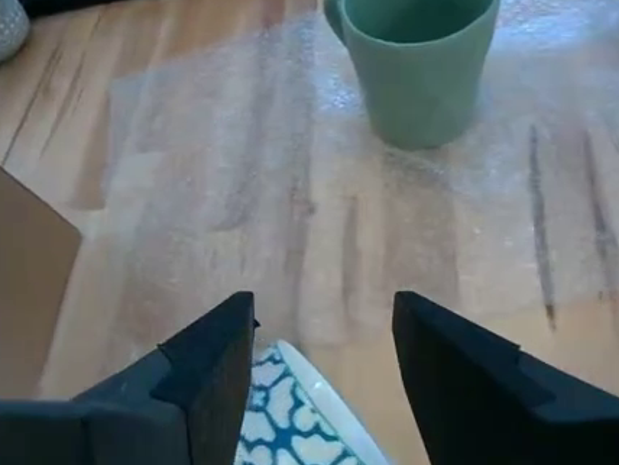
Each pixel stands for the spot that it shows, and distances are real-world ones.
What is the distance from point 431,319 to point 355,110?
296 millimetres

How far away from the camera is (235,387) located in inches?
3.15

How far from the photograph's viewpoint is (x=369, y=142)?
34.4 centimetres

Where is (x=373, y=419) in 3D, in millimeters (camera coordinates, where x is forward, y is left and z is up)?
(251, -34, -100)

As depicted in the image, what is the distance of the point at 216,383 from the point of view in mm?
67

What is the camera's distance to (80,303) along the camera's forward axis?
1.068 ft

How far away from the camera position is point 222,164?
36.4cm

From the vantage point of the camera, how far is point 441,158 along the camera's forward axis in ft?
1.067

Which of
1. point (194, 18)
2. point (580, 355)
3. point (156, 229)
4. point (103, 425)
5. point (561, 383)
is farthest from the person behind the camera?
point (194, 18)

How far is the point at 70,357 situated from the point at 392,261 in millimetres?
223

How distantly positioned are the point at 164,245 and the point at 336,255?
5.01 inches

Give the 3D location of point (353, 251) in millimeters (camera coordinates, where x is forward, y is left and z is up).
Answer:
(303, -28, -12)

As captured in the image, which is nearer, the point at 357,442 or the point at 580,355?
the point at 357,442

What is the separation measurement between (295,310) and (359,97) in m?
0.178

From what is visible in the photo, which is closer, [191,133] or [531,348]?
[531,348]

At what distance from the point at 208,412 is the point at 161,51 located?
45.8 centimetres

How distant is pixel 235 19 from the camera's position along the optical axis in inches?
17.81

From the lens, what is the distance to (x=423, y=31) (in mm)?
324

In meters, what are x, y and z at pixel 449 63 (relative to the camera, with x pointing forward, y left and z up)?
(0.269, -0.079, 0.096)

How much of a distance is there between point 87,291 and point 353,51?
0.245 metres

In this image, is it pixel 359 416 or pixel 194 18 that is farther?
pixel 194 18

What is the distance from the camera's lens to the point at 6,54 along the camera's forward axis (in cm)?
48.5

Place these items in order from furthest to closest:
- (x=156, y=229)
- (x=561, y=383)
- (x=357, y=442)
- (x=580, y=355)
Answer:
(x=156, y=229) > (x=580, y=355) > (x=357, y=442) > (x=561, y=383)
